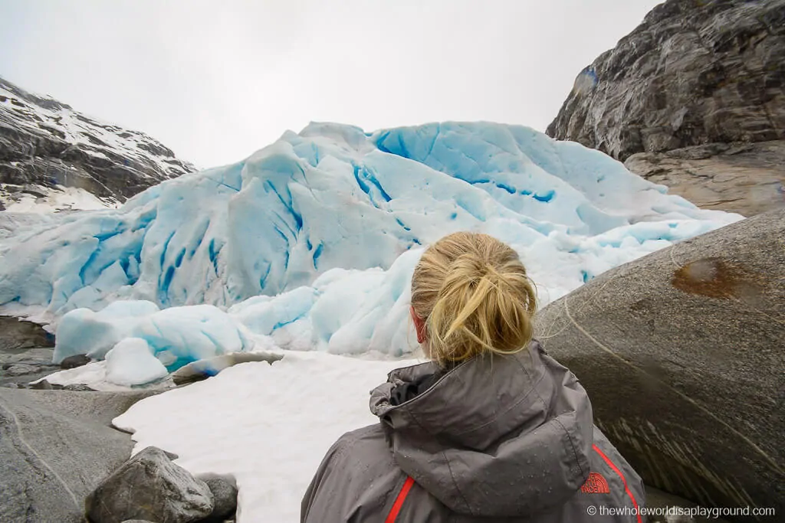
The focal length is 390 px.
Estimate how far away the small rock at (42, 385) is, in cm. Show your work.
Endpoints: (28, 385), (52, 385)
True size: about 25.6 cm
Size in pixels = 52 - 28 = 24 px
Depth = focal length * true size / size in pixels = 390 * 25.6 / 24 = 416.0 cm
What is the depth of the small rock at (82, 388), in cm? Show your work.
Endpoints: (62, 389), (95, 389)
True size: about 34.9 cm
Size in pixels = 95 - 62 = 33 px
Depth = focal length * true size / size in pixels = 390 * 34.9 / 33 = 412.5 cm
